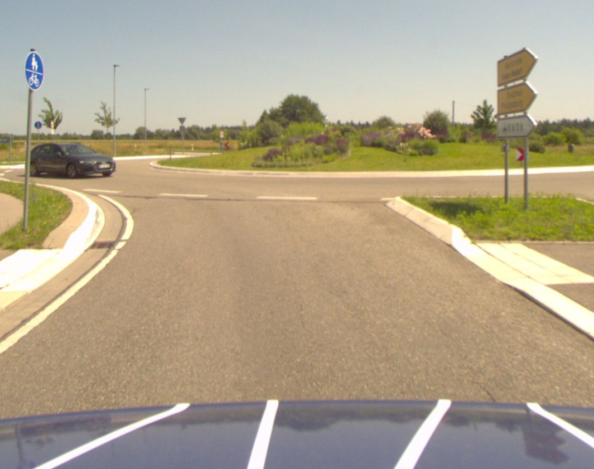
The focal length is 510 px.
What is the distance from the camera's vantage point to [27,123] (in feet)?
123

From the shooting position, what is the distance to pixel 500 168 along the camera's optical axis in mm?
19567

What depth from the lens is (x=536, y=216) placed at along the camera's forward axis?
9113 millimetres

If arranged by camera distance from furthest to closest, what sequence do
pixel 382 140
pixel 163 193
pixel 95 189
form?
pixel 382 140 > pixel 95 189 > pixel 163 193

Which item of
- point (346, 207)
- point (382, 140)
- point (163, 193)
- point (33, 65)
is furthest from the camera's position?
point (382, 140)

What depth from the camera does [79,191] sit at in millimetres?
15677

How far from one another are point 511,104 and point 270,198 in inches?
248

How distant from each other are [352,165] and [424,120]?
9459 mm

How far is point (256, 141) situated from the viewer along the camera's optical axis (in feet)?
106

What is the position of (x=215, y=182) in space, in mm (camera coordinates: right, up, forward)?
(-3018, 1951, 18292)

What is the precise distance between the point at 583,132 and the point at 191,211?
67.9 m

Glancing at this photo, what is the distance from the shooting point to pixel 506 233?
301 inches

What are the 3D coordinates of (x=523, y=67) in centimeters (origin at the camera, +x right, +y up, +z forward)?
(371, 276, 819)

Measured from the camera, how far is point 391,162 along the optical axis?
21.4 metres

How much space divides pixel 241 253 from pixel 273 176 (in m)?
12.6

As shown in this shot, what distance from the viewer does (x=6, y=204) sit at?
12.9 m

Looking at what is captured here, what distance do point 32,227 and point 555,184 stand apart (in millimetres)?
14726

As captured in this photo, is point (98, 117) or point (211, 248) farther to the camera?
point (98, 117)

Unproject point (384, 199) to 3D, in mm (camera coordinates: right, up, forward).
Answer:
(2128, 913, 12717)

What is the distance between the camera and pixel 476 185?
15771 mm

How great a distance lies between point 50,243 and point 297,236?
379 cm

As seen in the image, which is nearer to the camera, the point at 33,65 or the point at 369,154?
the point at 33,65

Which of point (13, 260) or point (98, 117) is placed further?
point (98, 117)
